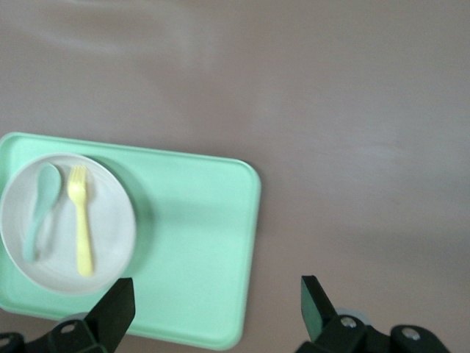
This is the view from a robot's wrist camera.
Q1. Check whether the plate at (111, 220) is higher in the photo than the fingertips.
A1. Yes

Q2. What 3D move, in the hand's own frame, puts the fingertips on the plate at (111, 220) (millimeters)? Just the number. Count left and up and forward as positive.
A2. +164, -28, +238

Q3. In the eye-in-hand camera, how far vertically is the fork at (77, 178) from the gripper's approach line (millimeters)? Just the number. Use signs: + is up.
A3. +32

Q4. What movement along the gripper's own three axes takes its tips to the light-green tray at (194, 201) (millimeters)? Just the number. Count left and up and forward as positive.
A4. +44, +0, +228

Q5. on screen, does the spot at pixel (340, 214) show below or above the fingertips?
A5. Above

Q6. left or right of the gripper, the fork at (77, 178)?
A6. left

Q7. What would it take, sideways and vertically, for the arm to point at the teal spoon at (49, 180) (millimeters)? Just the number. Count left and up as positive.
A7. +249, +29

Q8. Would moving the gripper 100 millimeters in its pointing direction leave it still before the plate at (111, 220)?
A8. Yes

